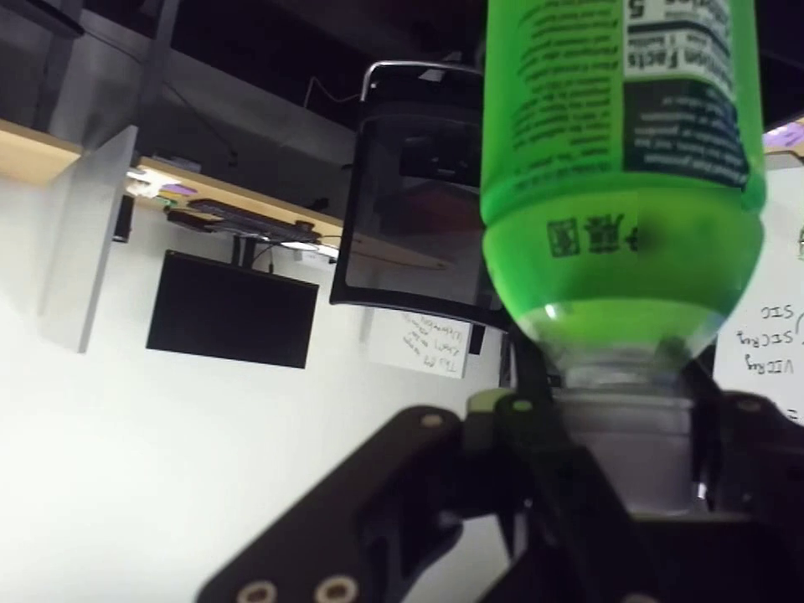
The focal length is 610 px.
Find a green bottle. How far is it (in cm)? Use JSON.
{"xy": [624, 126], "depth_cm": 13.0}
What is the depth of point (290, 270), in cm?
289.6
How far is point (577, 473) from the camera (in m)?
0.097
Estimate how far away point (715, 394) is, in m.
0.134
